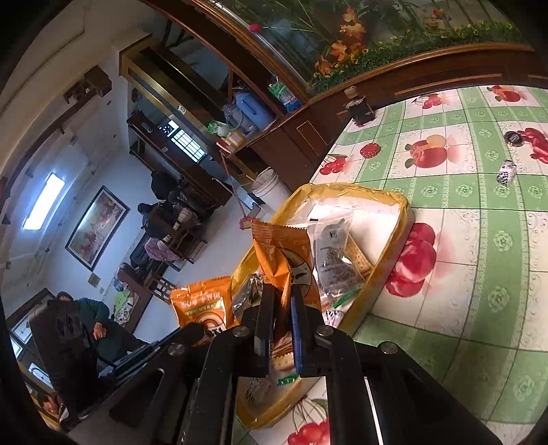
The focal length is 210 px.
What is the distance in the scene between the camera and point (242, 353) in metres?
0.073

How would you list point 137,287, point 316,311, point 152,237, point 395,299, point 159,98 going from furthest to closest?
1. point 137,287
2. point 152,237
3. point 159,98
4. point 395,299
5. point 316,311

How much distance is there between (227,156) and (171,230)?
5.264 ft

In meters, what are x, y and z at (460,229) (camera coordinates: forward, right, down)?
(0.157, 0.185, -0.006)

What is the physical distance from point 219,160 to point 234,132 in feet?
1.844

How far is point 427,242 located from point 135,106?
12.960 ft

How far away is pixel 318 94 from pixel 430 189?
123.3cm

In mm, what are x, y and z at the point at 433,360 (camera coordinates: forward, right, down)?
(112, 124, 101)

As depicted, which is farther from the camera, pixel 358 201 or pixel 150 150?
pixel 150 150

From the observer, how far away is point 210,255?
274.0 cm

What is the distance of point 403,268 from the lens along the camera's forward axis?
186 mm

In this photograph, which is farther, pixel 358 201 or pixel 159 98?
pixel 159 98

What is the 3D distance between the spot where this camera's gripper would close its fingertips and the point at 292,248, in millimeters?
31

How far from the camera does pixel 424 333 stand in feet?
0.439

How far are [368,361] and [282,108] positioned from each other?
158.6 cm

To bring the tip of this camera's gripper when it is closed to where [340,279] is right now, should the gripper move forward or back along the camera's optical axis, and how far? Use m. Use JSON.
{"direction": "forward", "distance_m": 0.058}

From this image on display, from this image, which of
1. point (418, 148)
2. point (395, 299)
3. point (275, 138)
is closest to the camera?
point (395, 299)

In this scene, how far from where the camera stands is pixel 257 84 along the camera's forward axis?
1204 millimetres

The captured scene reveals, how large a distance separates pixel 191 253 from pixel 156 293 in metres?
0.886

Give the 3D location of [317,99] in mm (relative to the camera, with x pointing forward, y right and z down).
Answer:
(1090, 234, -837)

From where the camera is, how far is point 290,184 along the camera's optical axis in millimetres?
1816

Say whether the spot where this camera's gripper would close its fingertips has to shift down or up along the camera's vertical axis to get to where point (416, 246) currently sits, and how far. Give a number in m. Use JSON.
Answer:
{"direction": "up", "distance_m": 0.025}

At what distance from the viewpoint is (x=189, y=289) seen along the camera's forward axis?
18.5cm

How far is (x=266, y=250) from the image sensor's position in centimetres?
12.8

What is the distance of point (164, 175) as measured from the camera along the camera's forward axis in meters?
3.803

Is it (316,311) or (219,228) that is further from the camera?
(219,228)

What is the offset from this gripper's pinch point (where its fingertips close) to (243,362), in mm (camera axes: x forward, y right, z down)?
(-60, -15, 12)
